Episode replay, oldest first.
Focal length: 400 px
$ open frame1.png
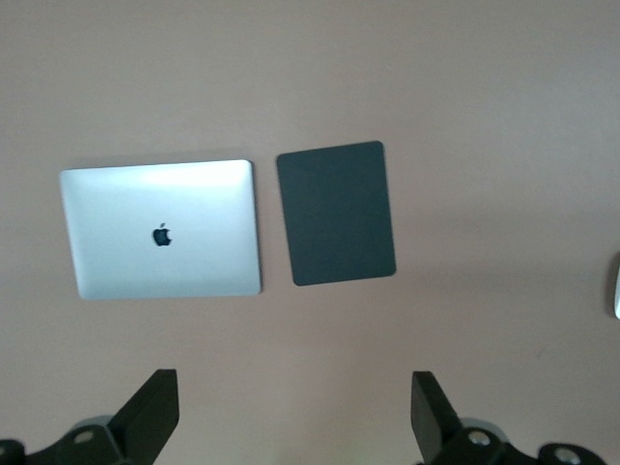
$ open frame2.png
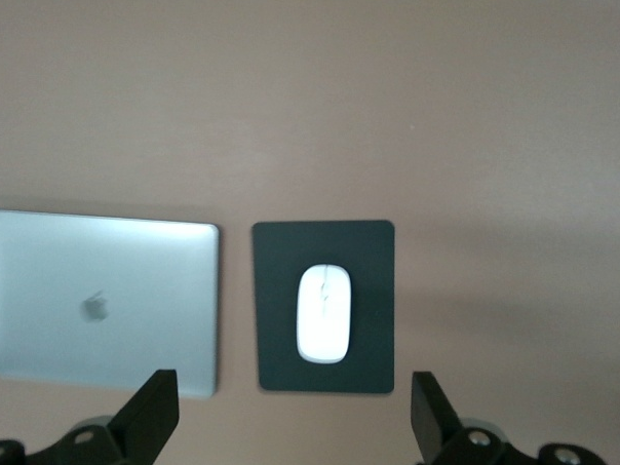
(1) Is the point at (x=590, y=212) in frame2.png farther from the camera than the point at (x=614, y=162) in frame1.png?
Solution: No
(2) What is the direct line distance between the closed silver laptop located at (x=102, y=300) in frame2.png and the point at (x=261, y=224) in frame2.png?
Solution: 216mm
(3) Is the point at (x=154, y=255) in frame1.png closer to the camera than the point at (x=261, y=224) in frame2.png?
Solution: No
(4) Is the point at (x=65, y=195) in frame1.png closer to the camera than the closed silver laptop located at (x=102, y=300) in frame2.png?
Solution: No
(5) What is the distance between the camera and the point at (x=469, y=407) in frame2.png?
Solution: 456mm
